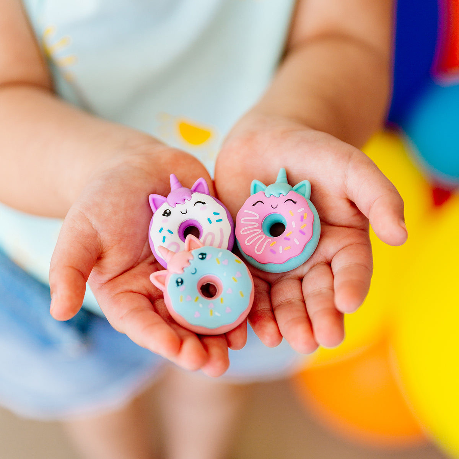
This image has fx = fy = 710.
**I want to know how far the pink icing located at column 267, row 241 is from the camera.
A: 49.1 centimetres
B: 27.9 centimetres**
B

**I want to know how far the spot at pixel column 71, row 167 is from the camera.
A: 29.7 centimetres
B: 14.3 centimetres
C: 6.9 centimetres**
A

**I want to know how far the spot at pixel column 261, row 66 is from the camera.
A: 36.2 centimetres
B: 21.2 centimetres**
A

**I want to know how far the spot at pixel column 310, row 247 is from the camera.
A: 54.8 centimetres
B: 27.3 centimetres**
B

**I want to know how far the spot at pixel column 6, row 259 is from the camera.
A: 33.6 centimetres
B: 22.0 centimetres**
A

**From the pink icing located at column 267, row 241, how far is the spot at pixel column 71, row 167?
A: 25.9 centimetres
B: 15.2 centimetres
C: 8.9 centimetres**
C

